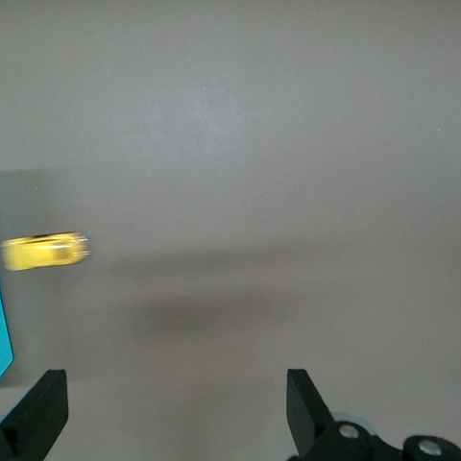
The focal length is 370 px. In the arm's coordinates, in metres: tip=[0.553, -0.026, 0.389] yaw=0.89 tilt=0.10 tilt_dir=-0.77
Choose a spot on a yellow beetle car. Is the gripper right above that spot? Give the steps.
Yellow beetle car: at (65, 249)
Spot straight below the gripper: (197, 228)
Gap right in the picture ~ -0.195 m
Gap up in the picture ~ -0.026 m
Picture right, in the arm's axes = (cos(yaw), sin(yaw)) = (cos(0.89), sin(0.89)) = (0.629, 0.777)
Picture up, in the arm's axes = (-sin(yaw), cos(yaw)) = (-0.777, 0.629)
Move = gap right * picture right + gap up * picture up = -0.195 * (0.629, 0.777) + (-0.026) * (-0.777, 0.629) = (-0.102, -0.168) m
Target = tip + move = (0.553, -0.026) + (-0.102, -0.168) = (0.451, -0.194) m
Length of the move = sqrt((-0.102)**2 + (-0.168)**2) = 0.197 m
Lined up (within 0.02 m)? 0.197 >= 0.02, so no
